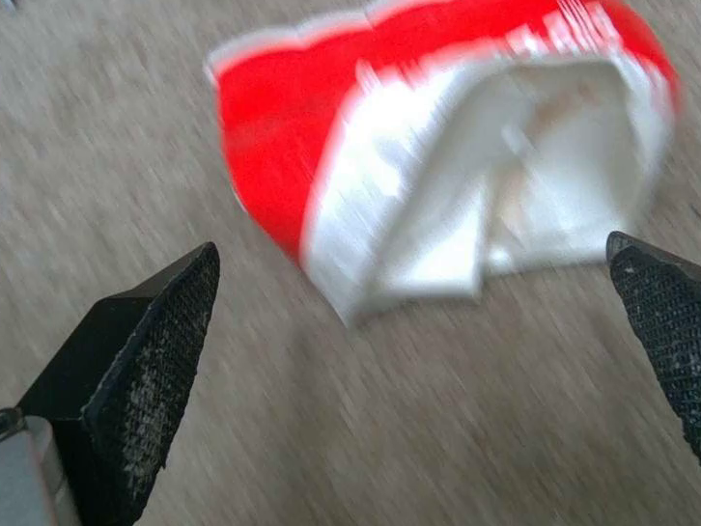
The nearer to the camera, of point (25, 438) and point (370, 259), is point (25, 438).
Seen from the camera, point (92, 429) lies at a depth of 7.4 cm.
Of point (96, 379) and point (624, 487), the more distant from the viewpoint is point (624, 487).
